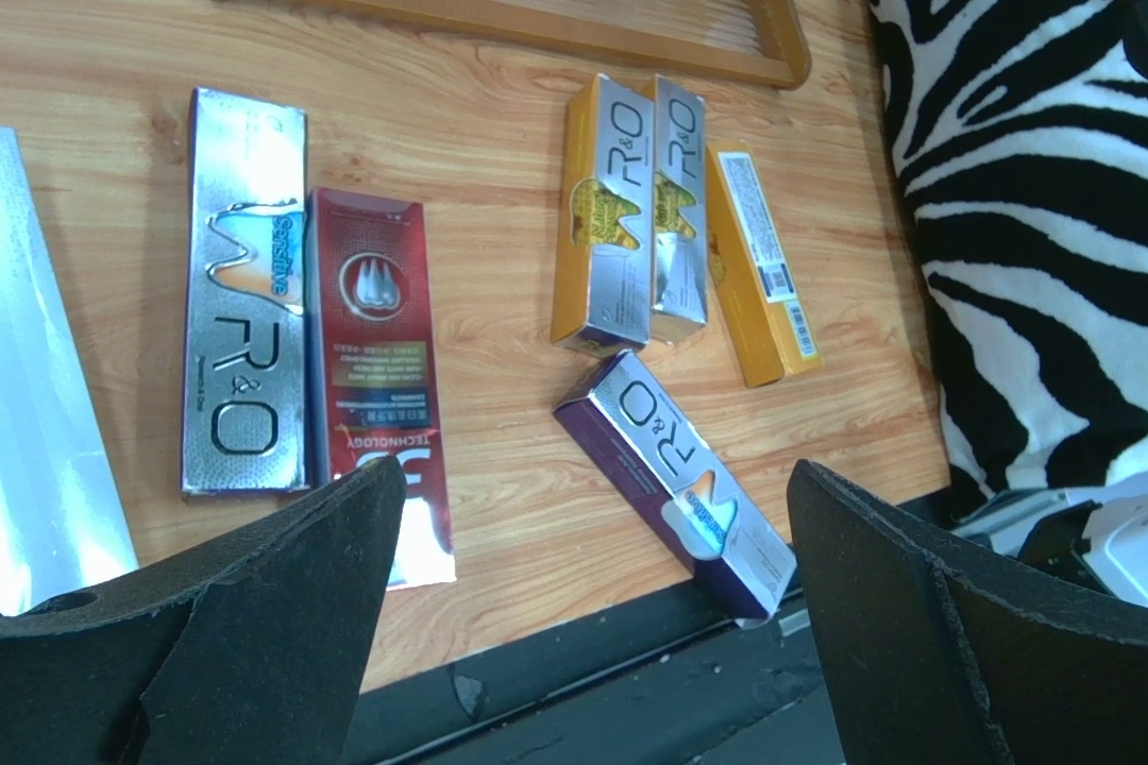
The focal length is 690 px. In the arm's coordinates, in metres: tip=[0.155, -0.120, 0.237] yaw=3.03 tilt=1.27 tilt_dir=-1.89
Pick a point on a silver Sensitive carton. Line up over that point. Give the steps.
Silver Sensitive carton: pixel (246, 290)
Spot straight below the gripper: (332, 555)
Offset right in the image ≈ -0.061 m
Offset up in the image ≈ 0.107 m
Image right, in the arm's axes = (cos(yaw), sin(yaw)) = (cos(3.03), sin(3.03)) = (-0.994, 0.111)
Image up, in the arm's axes = (-sin(yaw), cos(yaw)) = (-0.111, -0.994)
Move = offset right × image right + offset up × image up = -0.061 × (-0.994, 0.111) + 0.107 × (-0.111, -0.994) = (0.049, -0.113) m
Goal = tip + move = (0.155, -0.120) + (0.049, -0.113) = (0.204, -0.233) m
Length of the move = √(0.049² + (-0.113)²) = 0.123 m
Lined up before moving (within 0.02 m)? 0.123 ≥ 0.02, so no
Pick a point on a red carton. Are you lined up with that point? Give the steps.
Red carton: pixel (373, 373)
Spot straight below the gripper: (332, 555)
Offset right in the image ≈ 0.000 m
Offset up in the image ≈ 0.082 m
Image right, in the arm's axes = (cos(yaw), sin(yaw)) = (cos(3.03), sin(3.03)) = (-0.994, 0.111)
Image up, in the arm's axes = (-sin(yaw), cos(yaw)) = (-0.111, -0.994)
Move = offset right × image right + offset up × image up = 0.000 × (-0.994, 0.111) + 0.082 × (-0.111, -0.994) = (-0.009, -0.082) m
Goal = tip + move = (0.155, -0.120) + (-0.009, -0.082) = (0.146, -0.202) m
Length of the move = √((-0.009)² + (-0.082)²) = 0.082 m
Lined up (within 0.02 m)? 0.082 ≥ 0.02, so no
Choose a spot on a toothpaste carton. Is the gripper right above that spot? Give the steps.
Toothpaste carton: pixel (619, 415)
Spot straight below the gripper: (332, 555)
Offset right in the image ≈ 0.140 m
Offset up in the image ≈ 0.085 m
Image right, in the arm's axes = (cos(yaw), sin(yaw)) = (cos(3.03), sin(3.03)) = (-0.994, 0.111)
Image up, in the arm's axes = (-sin(yaw), cos(yaw)) = (-0.111, -0.994)
Move = offset right × image right + offset up × image up = 0.140 × (-0.994, 0.111) + 0.085 × (-0.111, -0.994) = (-0.149, -0.069) m
Goal = tip + move = (0.155, -0.120) + (-0.149, -0.069) = (0.006, -0.189) m
Length of the move = √((-0.149)² + (-0.069)²) = 0.164 m
Lined up (within 0.02 m)? 0.164 ≥ 0.02, so no
